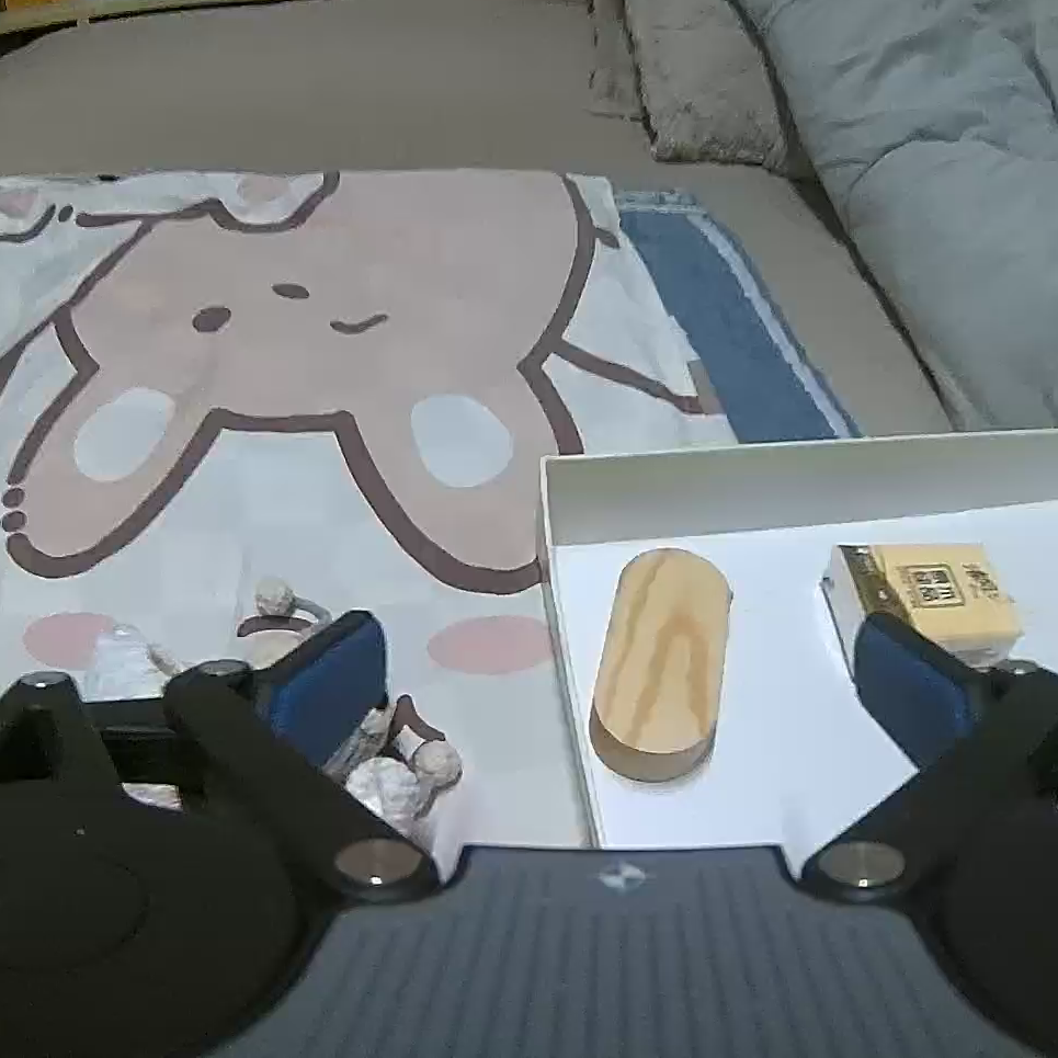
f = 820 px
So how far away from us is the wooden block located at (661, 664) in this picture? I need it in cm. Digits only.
28.1
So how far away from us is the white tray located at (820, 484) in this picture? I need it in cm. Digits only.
35.7
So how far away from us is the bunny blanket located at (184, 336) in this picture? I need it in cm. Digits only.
40.1
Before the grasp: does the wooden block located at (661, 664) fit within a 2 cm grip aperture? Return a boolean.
False
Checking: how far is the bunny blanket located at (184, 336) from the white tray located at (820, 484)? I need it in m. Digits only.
0.339
